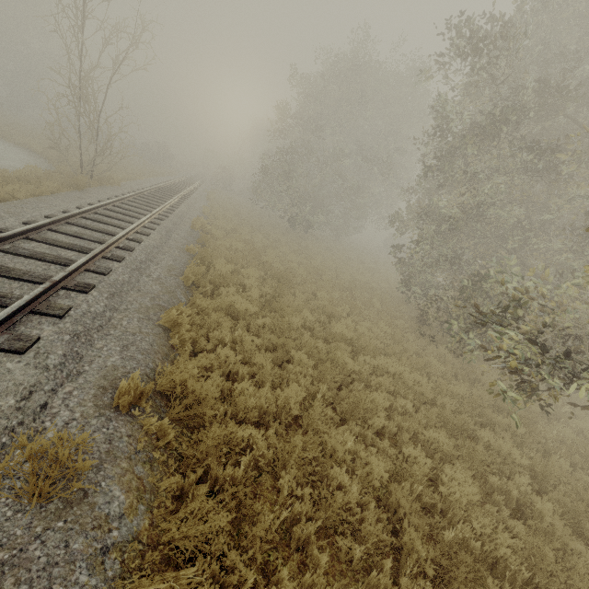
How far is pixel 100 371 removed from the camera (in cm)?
417

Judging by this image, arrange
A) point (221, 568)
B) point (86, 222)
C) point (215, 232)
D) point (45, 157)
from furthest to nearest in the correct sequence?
point (45, 157)
point (215, 232)
point (86, 222)
point (221, 568)

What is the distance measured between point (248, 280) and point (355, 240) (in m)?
34.6

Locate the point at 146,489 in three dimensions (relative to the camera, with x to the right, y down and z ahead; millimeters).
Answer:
(-1634, 2153, 3258)

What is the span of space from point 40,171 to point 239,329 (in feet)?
47.4

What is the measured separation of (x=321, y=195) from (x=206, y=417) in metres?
25.9

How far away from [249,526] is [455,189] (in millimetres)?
14923

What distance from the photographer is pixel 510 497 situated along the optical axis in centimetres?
527

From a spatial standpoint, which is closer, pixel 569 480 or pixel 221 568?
pixel 221 568

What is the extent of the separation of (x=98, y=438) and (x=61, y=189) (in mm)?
13272

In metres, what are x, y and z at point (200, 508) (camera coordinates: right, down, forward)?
(-1.06, 2.40, 3.30)

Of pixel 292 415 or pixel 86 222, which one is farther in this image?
pixel 86 222

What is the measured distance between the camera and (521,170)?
30.7ft

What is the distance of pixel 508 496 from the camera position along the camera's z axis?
530 cm

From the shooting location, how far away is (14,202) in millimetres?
9102

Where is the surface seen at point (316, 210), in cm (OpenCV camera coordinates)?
(198, -772, 2700)

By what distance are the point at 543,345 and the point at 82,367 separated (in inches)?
274

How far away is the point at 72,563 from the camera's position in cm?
235

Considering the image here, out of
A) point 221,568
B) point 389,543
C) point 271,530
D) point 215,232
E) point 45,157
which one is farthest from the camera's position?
point 45,157

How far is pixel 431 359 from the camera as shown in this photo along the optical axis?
935 centimetres

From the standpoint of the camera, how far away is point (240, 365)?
592 cm

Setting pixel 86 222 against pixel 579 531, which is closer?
pixel 579 531
